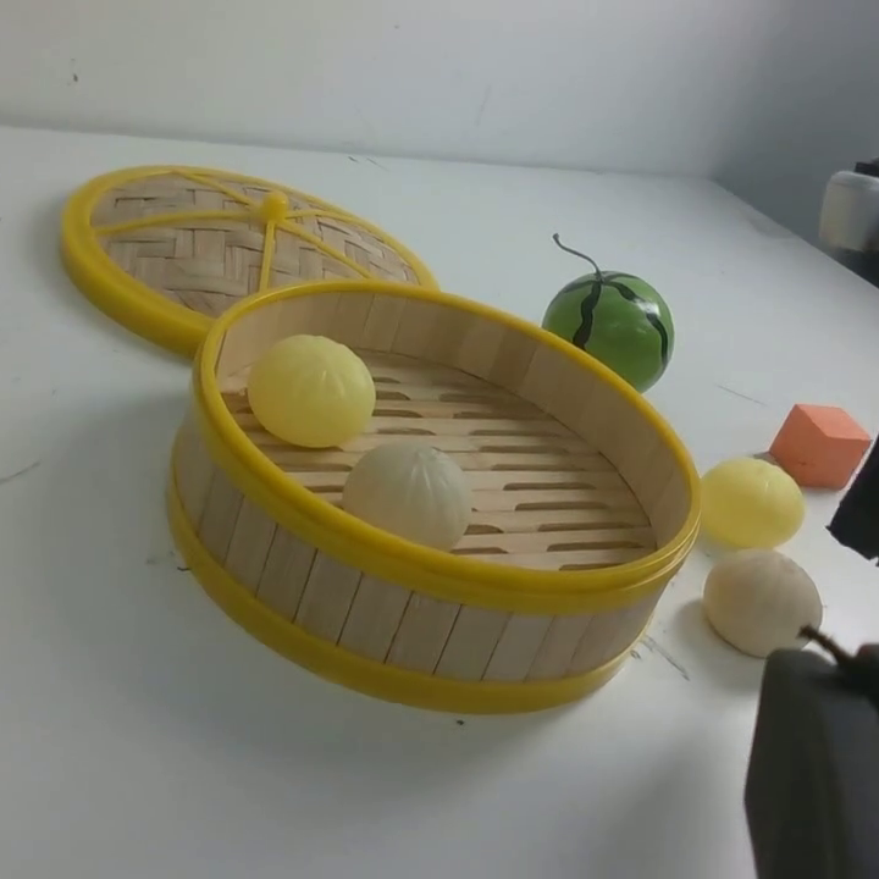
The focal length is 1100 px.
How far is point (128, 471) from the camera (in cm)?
46.8
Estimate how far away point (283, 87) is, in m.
0.81
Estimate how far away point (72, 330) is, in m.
0.54
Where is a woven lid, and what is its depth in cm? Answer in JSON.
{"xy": [171, 230], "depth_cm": 59.9}
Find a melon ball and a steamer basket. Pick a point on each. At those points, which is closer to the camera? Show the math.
Melon ball: at (311, 382), depth ≈ 45.8 cm
Steamer basket: at (491, 626), depth ≈ 38.7 cm
Compare the depths: 38.7 < 45.8
Closer: steamer basket
